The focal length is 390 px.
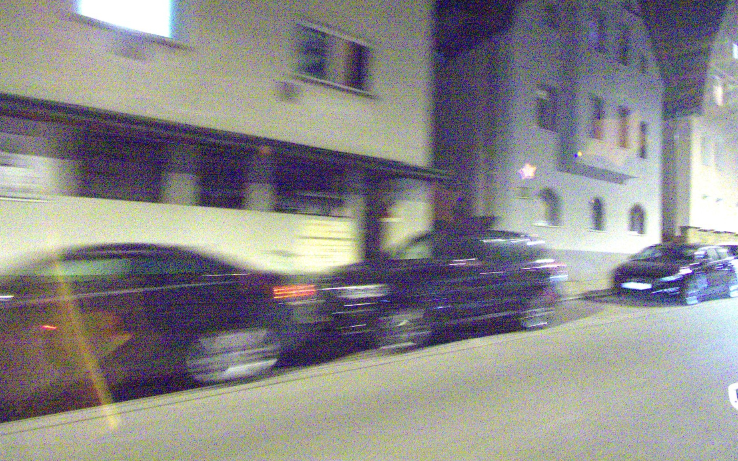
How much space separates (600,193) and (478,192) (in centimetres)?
528

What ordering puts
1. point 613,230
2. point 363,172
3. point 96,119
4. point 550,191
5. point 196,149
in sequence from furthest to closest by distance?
1. point 613,230
2. point 550,191
3. point 363,172
4. point 196,149
5. point 96,119

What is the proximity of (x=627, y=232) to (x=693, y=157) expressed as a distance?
24.0 ft

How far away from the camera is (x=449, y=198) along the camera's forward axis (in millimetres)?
14369

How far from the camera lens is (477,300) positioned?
239 inches

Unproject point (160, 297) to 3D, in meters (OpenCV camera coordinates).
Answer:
(-2.02, 0.62, 3.80)

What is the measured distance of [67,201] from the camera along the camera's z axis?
6526 millimetres

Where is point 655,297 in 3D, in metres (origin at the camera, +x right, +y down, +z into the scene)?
(7.53, 1.69, 10.40)

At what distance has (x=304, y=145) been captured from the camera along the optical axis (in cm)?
880

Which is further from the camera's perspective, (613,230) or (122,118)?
(613,230)

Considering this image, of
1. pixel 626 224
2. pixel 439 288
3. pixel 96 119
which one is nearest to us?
pixel 439 288

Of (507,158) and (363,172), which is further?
(507,158)

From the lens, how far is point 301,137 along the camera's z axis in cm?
886

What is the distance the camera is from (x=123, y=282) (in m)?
3.80

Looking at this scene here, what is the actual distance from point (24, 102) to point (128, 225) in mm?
2270

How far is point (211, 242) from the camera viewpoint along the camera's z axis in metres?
7.70

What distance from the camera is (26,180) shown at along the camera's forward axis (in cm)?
626

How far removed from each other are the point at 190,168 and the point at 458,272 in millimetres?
5564

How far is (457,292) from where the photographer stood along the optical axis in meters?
5.82

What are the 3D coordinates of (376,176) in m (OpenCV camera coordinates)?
(0.20, -1.40, 10.51)

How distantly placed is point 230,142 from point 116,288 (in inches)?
163

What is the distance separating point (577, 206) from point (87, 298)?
14.6 m

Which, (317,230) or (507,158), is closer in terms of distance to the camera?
(317,230)
